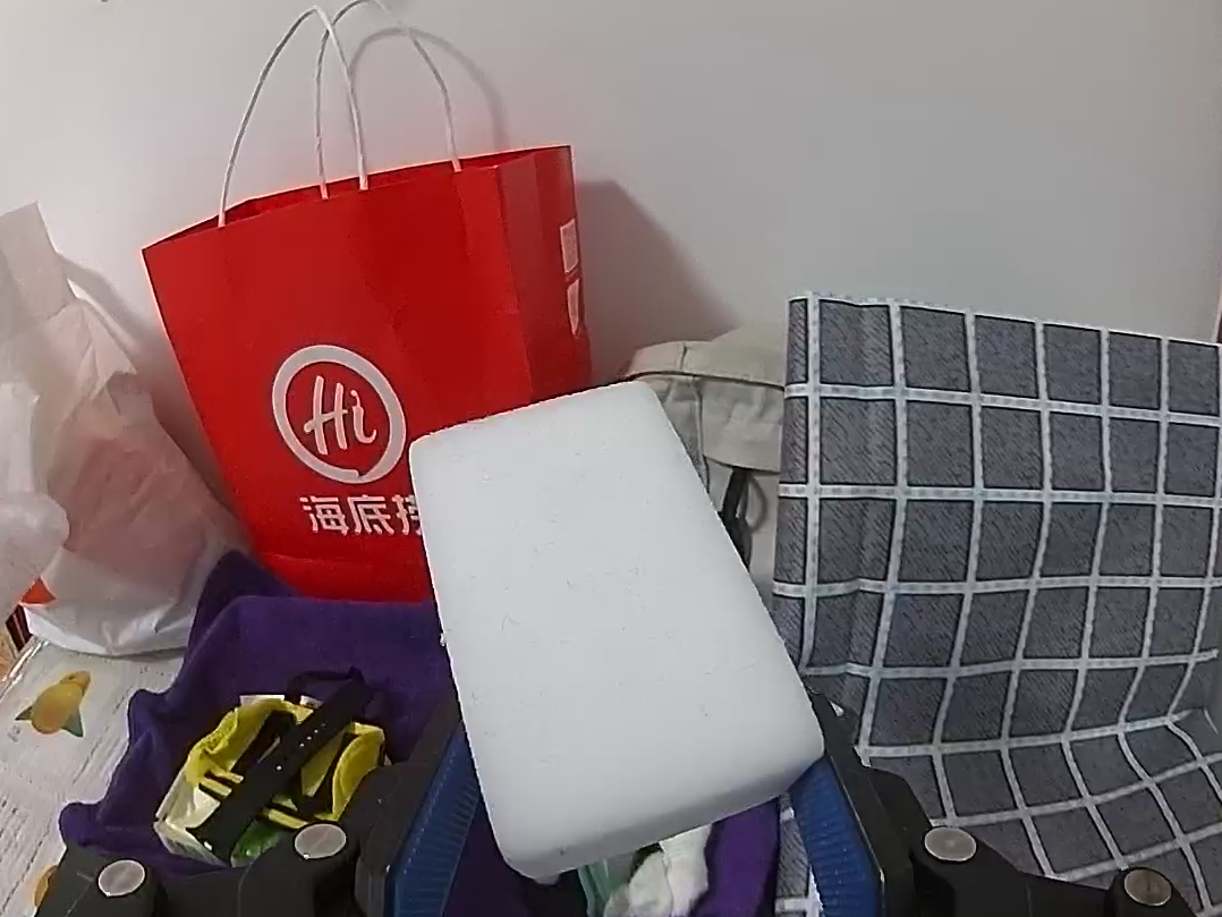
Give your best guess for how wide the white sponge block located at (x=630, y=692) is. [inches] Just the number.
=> 1.9
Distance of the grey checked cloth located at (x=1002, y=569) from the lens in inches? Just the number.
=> 11.5
